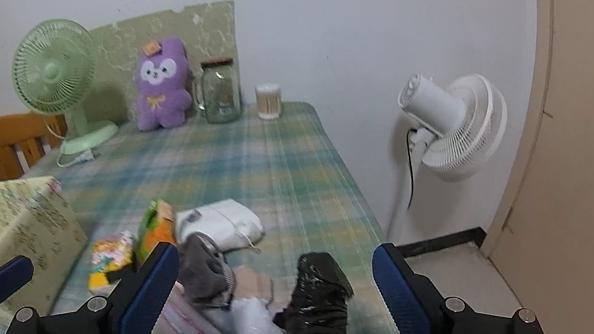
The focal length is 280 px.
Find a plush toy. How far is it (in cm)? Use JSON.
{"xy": [162, 70], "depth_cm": 58.0}
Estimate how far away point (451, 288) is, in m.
0.93
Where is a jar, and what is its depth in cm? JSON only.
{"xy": [218, 82], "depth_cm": 57.3}
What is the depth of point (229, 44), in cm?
64.0
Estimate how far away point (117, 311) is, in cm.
6.5
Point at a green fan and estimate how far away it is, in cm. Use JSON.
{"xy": [53, 67], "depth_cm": 41.6}
